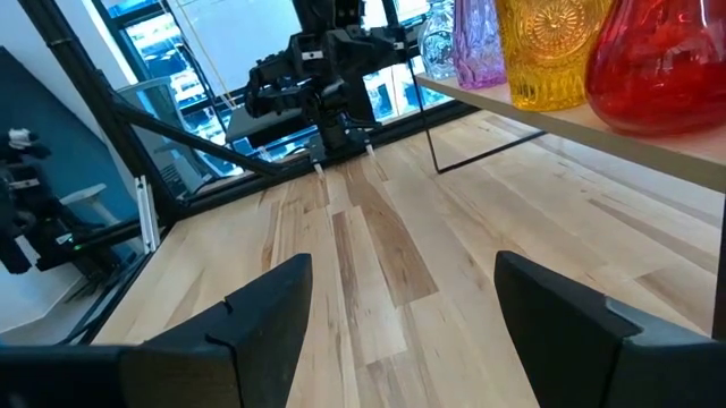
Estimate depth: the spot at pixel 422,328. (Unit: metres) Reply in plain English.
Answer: The depth of the spot at pixel 422,328 is 0.301 metres.
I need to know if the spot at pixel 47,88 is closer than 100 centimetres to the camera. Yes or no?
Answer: No
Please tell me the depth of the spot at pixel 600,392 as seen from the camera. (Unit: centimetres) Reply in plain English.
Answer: The range from the camera to the spot at pixel 600,392 is 6.4 centimetres.
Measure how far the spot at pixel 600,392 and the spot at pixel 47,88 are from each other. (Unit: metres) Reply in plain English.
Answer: The spot at pixel 600,392 and the spot at pixel 47,88 are 3.670 metres apart.
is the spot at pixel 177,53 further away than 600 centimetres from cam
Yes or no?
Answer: No
